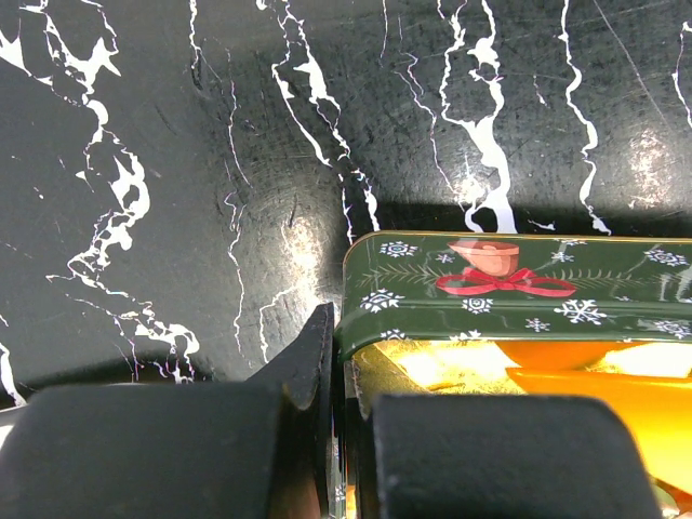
**how far away is the surface at (173, 316) from the camera in this shot
Give it in cm. Tell me briefly.**
The surface at (173, 316) is at a depth of 19.7 cm.

**Roughly how far is the surface at (173, 316) from the surface at (68, 213) in the actual scene? Give it in cm. Tell me briefly.**
The surface at (68, 213) lies at a distance from the surface at (173, 316) of about 6.4 cm.

**Range to the surface at (298, 25)? Give it in cm. Tell me briefly.**
The depth of the surface at (298, 25) is 15.9 cm.

**Would you say the surface at (623, 70) sits under 6 cm away from the camera? Reply YES or NO.**
NO

